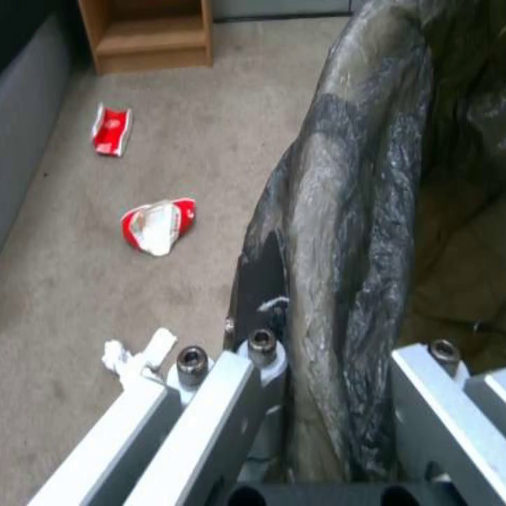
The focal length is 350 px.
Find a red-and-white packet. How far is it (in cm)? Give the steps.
Pixel: (152, 225)
Endpoints: (122, 233), (192, 224)
Span in pixels = √((192 - 122)² + (233 - 224)²) = 71 px
Physical span ≈ 14.6 cm
Depth = focal length · physical span / span in pixels = 350 · 14.6 / 71 = 72.0 cm
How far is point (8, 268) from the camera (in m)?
0.71
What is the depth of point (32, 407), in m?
0.55
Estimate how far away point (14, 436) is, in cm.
52.3
